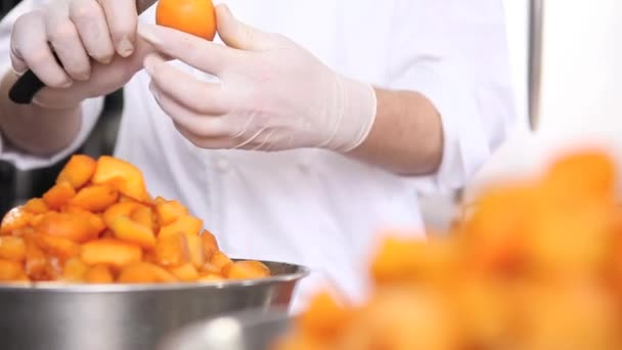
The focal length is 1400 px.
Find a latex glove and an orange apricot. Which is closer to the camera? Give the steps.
Latex glove: pixel (257, 91), depth ≈ 117.4 cm
Orange apricot: pixel (121, 177), depth ≈ 96.7 cm
Depths: 96.7 < 117.4
Closer to the camera: orange apricot
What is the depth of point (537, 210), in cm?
63.2
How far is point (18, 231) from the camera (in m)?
0.951
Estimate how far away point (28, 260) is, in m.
0.909
